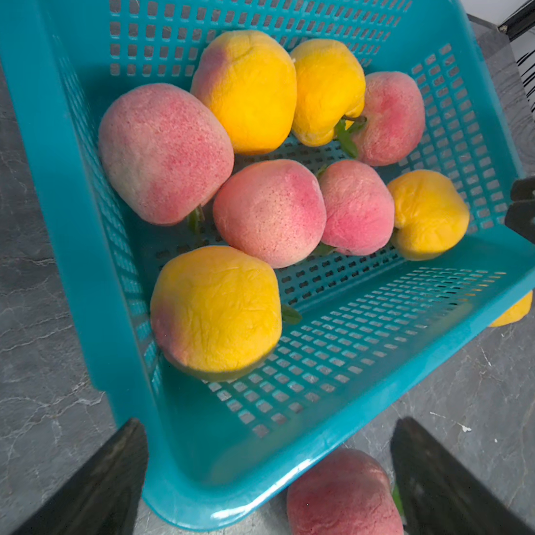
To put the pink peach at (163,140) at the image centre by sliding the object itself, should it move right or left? right
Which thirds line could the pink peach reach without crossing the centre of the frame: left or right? left
